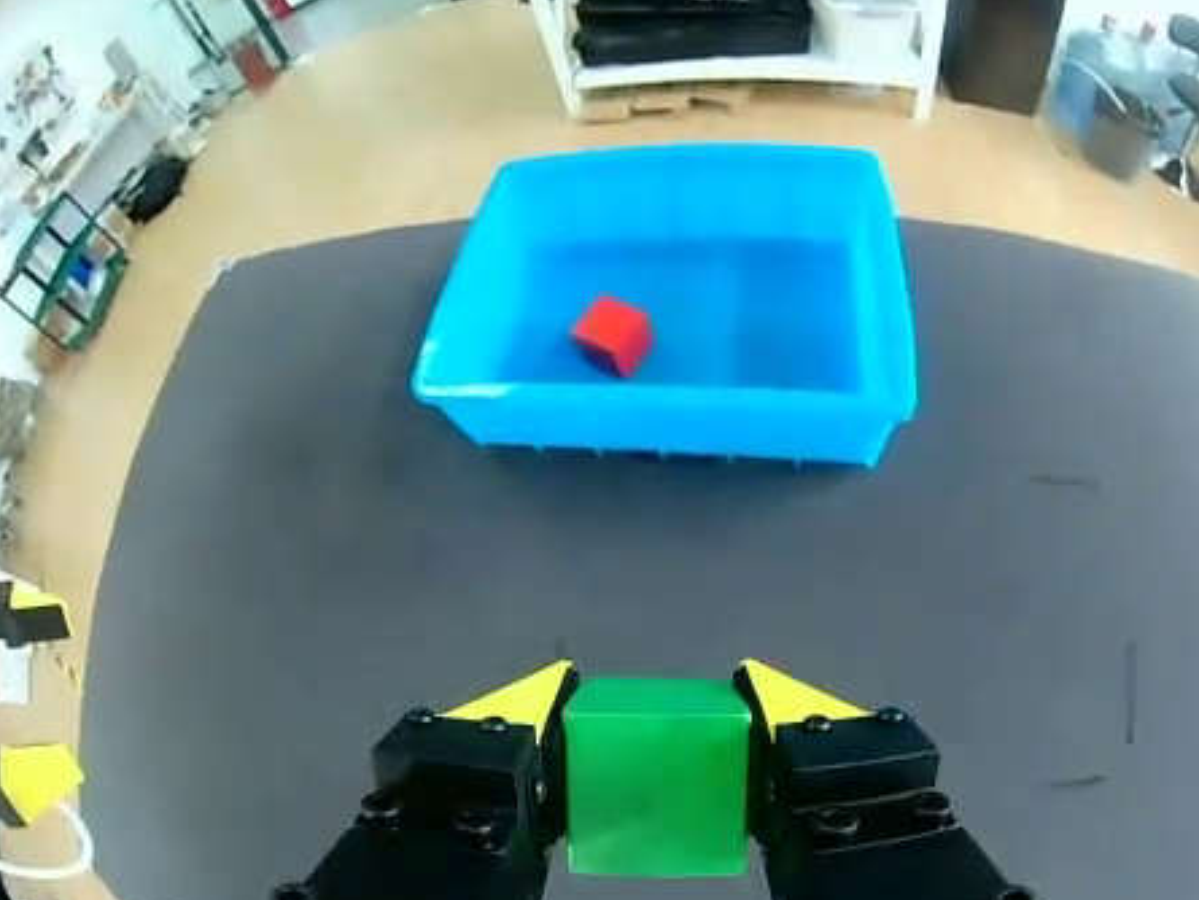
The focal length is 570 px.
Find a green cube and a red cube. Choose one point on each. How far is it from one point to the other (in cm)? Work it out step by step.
Green cube: pixel (656, 742), depth ~ 9.2 cm
Red cube: pixel (612, 335), depth ~ 29.2 cm
Difference in the image plane ~ 12.1 cm
Depth difference = 29.2 - 9.2 = 20.0 cm
Total distance = sqrt(difference in the image plane**2 + depth difference**2) = sqrt(12.1**2 + 20.0**2) = 23.4 cm
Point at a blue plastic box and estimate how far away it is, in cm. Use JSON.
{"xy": [755, 254], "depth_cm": 33.7}
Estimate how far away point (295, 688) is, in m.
0.269
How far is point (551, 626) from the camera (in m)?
0.271
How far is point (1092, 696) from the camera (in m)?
0.214
